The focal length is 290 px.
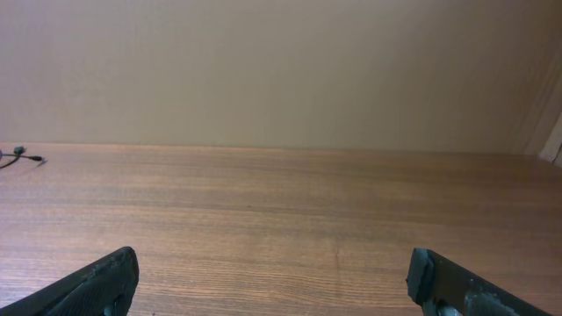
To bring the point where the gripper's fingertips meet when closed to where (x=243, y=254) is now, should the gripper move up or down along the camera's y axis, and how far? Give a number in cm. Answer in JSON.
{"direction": "down", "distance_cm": 8.4}

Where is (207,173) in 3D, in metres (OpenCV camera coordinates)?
(-0.130, 0.029, 0.528)

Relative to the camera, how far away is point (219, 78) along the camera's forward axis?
0.576 meters

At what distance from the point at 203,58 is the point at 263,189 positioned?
0.289 metres

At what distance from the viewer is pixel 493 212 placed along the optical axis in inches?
16.71

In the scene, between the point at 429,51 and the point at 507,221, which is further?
the point at 429,51

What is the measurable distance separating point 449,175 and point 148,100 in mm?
616

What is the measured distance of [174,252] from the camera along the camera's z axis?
13.76 inches

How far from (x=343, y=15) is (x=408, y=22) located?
0.119 meters

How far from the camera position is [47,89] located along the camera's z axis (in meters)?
0.602

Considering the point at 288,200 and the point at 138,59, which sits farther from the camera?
the point at 138,59

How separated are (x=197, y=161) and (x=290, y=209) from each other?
0.237m

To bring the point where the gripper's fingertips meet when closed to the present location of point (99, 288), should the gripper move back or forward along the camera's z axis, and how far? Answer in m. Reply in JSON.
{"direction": "back", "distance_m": 0.021}

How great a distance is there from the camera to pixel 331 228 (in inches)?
15.44

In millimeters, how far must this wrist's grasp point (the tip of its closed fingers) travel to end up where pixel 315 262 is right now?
262

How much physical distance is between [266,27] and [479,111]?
1.509 feet

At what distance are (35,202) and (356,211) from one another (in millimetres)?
498

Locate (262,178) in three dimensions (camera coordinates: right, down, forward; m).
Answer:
(-0.028, 0.038, 0.513)

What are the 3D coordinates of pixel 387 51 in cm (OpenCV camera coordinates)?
(20.8, -20.2, 53.8)

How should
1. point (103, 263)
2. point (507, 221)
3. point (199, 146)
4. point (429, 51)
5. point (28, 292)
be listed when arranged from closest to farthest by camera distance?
point (103, 263)
point (28, 292)
point (507, 221)
point (429, 51)
point (199, 146)

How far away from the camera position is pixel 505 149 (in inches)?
24.08

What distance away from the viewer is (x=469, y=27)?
20.18 inches

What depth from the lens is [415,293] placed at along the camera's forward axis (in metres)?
0.092

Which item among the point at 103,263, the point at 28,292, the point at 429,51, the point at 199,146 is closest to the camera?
the point at 103,263

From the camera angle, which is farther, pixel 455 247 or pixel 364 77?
pixel 364 77

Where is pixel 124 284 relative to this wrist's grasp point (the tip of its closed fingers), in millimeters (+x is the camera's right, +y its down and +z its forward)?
(-46, 3, -10)

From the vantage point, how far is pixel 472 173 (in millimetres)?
532
